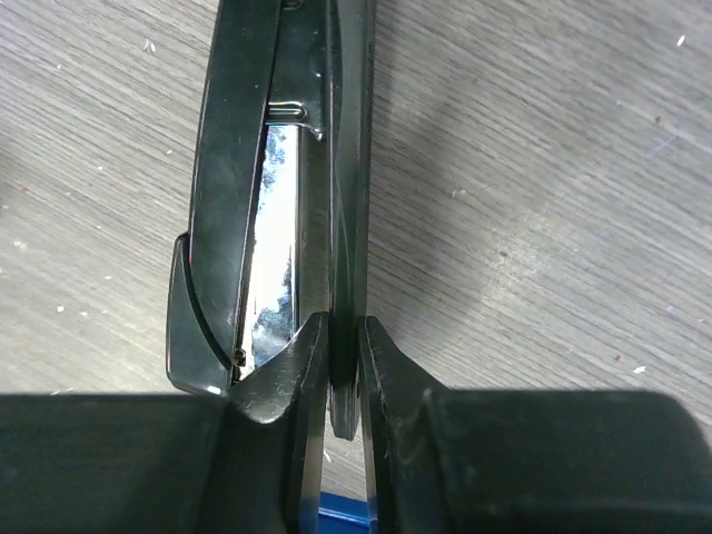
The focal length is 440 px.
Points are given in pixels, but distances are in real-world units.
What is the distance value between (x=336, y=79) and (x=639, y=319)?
13.0cm

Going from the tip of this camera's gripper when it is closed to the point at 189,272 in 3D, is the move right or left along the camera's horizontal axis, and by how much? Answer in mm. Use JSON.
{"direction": "left", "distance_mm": 50}

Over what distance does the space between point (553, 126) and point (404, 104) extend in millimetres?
47

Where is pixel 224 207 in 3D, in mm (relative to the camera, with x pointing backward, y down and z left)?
(-134, -20, 38)

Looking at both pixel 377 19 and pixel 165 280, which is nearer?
pixel 377 19

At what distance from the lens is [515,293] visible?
0.517 feet

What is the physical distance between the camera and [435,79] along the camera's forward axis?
0.447 feet

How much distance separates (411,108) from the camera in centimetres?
14.1

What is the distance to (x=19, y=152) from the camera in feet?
0.585

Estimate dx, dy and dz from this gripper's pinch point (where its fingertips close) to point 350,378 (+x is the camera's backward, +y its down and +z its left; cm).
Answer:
(1.8, 1.4, -0.2)

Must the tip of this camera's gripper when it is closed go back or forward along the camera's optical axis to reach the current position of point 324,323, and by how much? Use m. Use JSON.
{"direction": "back", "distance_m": 0.018}

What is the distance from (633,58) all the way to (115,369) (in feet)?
0.800

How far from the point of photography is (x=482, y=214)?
149 mm

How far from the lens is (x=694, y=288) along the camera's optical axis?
5.67 inches

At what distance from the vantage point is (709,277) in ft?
0.466

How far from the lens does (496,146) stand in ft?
0.460

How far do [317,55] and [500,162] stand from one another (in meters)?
0.066

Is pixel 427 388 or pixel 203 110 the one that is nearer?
pixel 427 388

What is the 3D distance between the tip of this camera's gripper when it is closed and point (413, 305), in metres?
0.033

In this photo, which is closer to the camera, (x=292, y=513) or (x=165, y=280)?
(x=292, y=513)

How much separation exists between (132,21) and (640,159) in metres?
0.173

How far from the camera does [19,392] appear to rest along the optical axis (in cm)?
23.7

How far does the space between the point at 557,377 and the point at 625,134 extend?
90 mm

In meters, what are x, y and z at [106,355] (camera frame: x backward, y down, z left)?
(-0.213, 0.041, 0.120)

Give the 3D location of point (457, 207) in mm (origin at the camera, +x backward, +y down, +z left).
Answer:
(-150, -22, -37)

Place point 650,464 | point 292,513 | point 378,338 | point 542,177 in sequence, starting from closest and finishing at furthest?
point 650,464
point 292,513
point 378,338
point 542,177

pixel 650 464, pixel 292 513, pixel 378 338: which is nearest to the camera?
pixel 650 464
